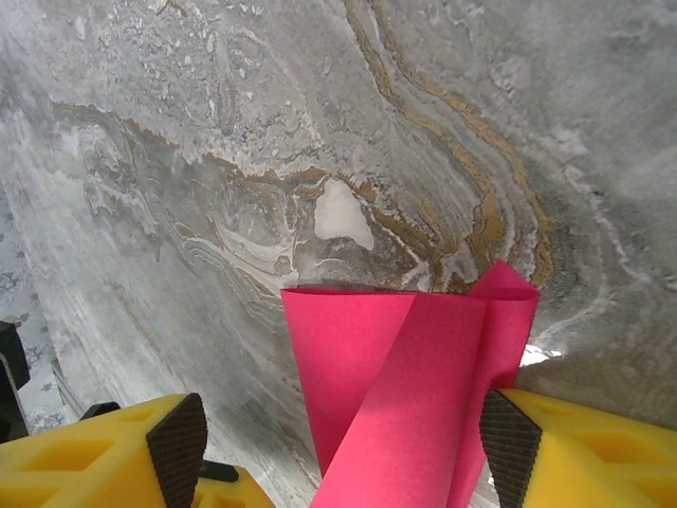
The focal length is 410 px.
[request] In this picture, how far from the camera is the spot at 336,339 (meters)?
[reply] 0.118
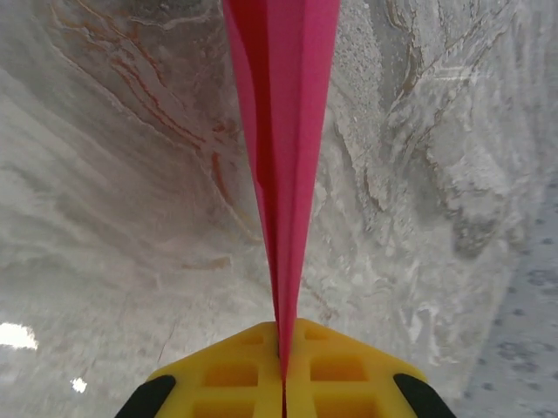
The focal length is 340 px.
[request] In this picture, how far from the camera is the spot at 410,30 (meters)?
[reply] 0.206
